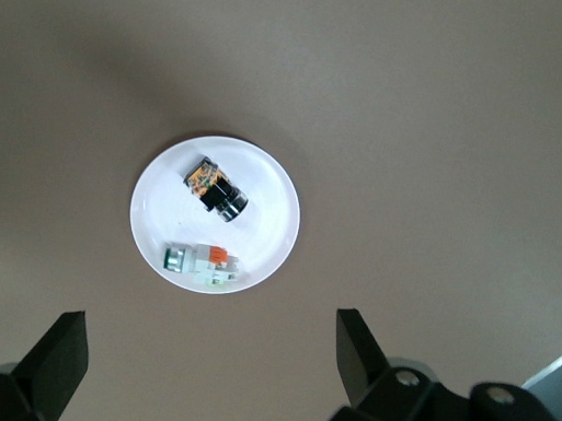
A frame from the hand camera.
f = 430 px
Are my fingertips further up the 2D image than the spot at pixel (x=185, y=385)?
yes
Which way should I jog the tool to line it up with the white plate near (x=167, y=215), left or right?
left
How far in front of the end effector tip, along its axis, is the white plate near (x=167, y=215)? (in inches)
12
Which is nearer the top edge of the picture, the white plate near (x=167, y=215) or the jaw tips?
the white plate near (x=167, y=215)
